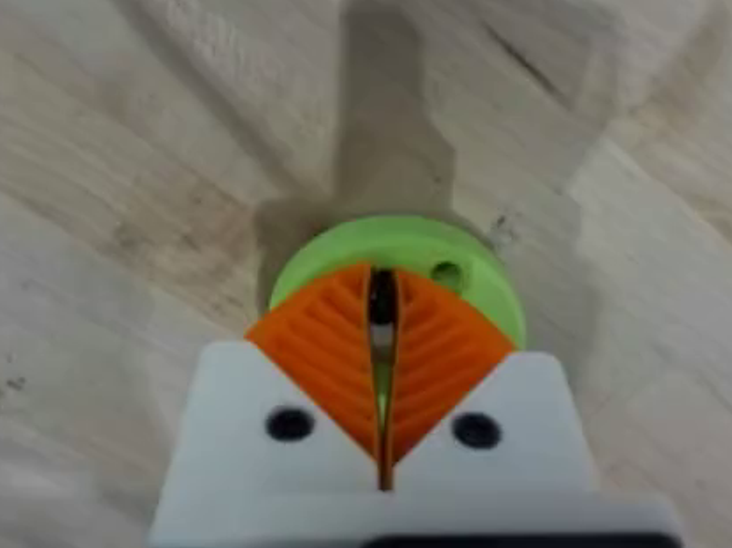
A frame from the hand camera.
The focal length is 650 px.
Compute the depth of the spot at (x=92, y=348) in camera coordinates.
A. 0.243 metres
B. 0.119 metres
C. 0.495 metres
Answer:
A
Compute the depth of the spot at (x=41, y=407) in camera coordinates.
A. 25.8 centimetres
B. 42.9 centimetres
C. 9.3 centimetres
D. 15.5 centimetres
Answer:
A
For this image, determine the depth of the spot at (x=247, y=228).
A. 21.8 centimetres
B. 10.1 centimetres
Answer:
A
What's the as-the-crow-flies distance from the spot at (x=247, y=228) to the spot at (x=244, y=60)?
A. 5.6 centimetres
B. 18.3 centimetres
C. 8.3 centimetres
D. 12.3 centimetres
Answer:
A
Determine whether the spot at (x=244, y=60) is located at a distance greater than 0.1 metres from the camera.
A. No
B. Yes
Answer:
B
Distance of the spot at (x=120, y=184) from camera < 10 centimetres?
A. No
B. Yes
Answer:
A
